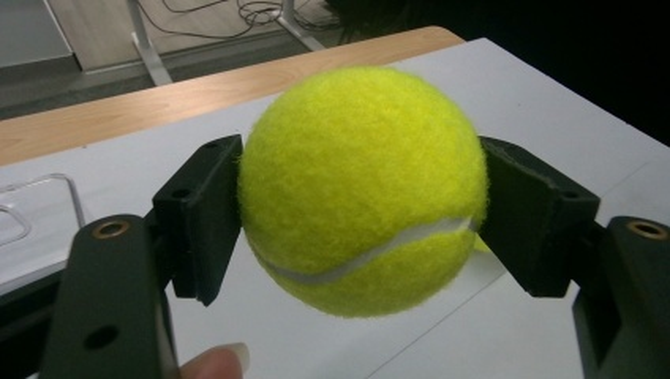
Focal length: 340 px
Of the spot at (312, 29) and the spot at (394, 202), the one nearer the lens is the spot at (394, 202).
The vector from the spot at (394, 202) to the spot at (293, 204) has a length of 23mm.
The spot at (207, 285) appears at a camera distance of 82mm.
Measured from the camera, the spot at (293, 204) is 81mm away.
